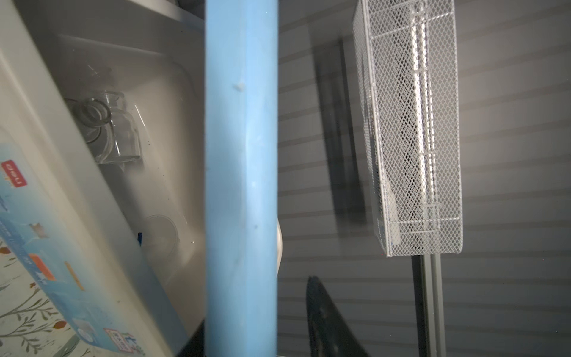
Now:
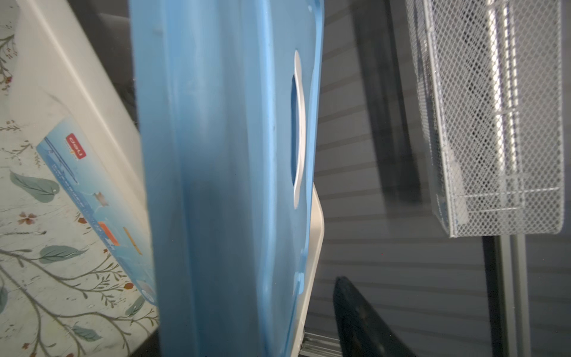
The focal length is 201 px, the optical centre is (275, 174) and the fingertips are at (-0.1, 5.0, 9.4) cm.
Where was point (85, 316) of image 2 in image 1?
out of view
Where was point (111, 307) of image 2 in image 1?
[34, 353]
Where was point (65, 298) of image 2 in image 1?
out of view
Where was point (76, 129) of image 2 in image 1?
[20, 158]
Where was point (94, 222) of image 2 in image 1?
[22, 253]
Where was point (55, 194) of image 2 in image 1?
out of view
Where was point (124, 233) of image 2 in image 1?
[65, 268]
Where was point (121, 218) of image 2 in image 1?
[63, 252]
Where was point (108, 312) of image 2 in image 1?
out of view
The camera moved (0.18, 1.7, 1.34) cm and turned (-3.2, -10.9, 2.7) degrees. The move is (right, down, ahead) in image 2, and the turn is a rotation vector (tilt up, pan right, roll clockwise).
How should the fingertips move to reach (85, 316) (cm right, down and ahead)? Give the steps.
Match in image 1: out of view, so can't triangulate
Depth by eye ≈ 19.5 cm
Right of the camera ≈ -18.5 cm
Down from the camera ≈ 13.0 cm
Offset = (right, down, depth) − fingertips = (-18.5, 13.0, 19.5) − (-0.1, 5.0, 9.4) = (-18.4, 8.0, 10.1) cm
Is that point where the fingertips would close? no
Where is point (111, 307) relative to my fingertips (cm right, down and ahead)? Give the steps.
Match in image 1: (34, 353)
Lens distortion: small, but non-square pixels can throw off triangulation
Depth by eye ≈ 21.4 cm
Right of the camera ≈ -17.5 cm
Down from the camera ≈ 13.4 cm
Offset = (right, down, depth) − fingertips = (-17.5, 13.4, 21.4) − (-0.1, 5.0, 9.4) = (-17.4, 8.4, 12.0) cm
Is that point where the fingertips would close? no
